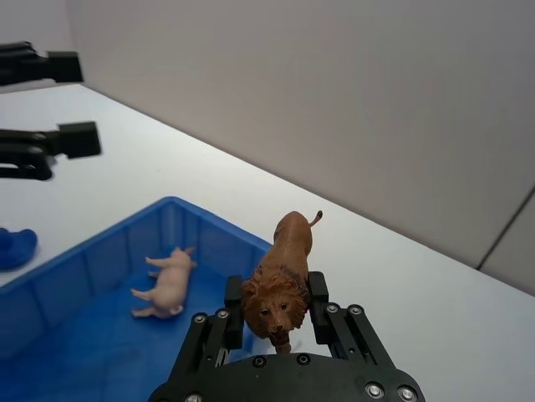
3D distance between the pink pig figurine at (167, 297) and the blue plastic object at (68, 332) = 9.1 centimetres.
